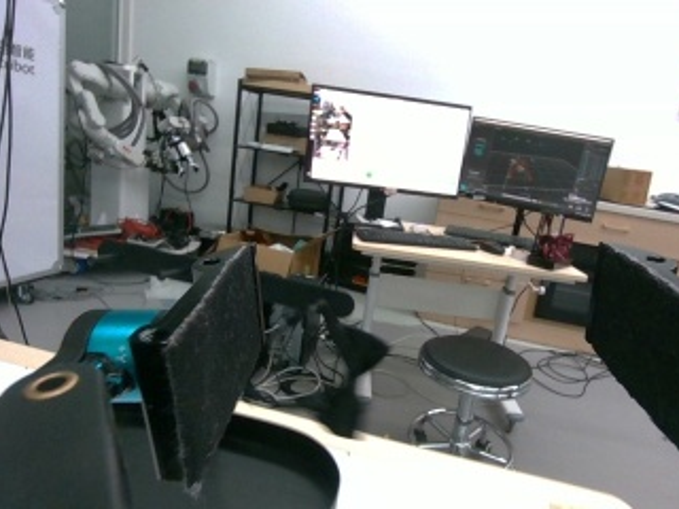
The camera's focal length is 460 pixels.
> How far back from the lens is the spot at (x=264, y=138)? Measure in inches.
130.7 in
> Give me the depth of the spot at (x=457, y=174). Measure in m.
1.800 m
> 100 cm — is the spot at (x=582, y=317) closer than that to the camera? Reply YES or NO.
NO
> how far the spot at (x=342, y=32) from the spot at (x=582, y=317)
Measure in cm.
227.7 cm
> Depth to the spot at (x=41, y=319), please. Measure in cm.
222.4 cm
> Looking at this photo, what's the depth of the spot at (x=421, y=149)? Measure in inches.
69.7 in
